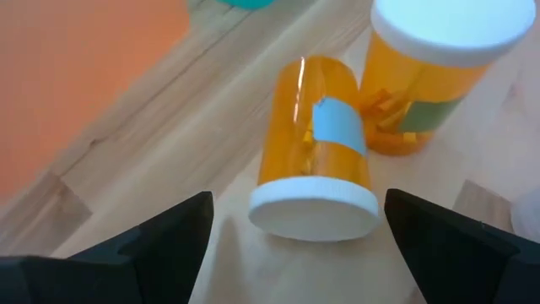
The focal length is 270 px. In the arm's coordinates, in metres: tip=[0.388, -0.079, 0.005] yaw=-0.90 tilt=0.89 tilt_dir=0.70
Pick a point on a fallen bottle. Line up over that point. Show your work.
Fallen bottle: at (314, 160)
Going straight down, the gripper lands at: (297, 202)
Gap right in the picture ≈ 0.005 m
Gap up in the picture ≈ 0.004 m
Picture right, in the arm's axes = (cos(yaw), sin(yaw)) = (cos(-0.90), sin(-0.90)) = (0.622, -0.783)
Picture up, in the arm's axes = (-sin(yaw), cos(yaw)) = (0.783, 0.622)
Move = gap right × picture right + gap up × picture up = 0.005 × (0.622, -0.783) + 0.004 × (0.783, 0.622) = (0.006, -0.001) m
New position = tip + move = (0.388, -0.079) + (0.006, -0.001) = (0.394, -0.080) m
Distance to move = √(0.006² + (-0.001)²) = 0.006 m
Already lined up (within 0.02 m)? 0.006 < 0.02, so yes
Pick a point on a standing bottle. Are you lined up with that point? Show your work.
Standing bottle: at (434, 76)
Going straight down, the gripper lands at: (297, 202)
Gap right in the picture ≈ 0.043 m
Gap up in the picture ≈ 0.025 m
Picture right, in the arm's axes = (cos(yaw), sin(yaw)) = (cos(-0.90), sin(-0.90)) = (0.622, -0.783)
Picture up, in the arm's axes = (-sin(yaw), cos(yaw)) = (0.783, 0.622)
Move = gap right × picture right + gap up × picture up = 0.043 × (0.622, -0.783) + 0.025 × (0.783, 0.622) = (0.046, -0.018) m
New position = tip + move = (0.388, -0.079) + (0.046, -0.018) = (0.434, -0.097) m
Distance to move = √(0.046² + (-0.018)²) = 0.049 m
Lined up (within 0.02 m)? 0.049 ≥ 0.02, so no
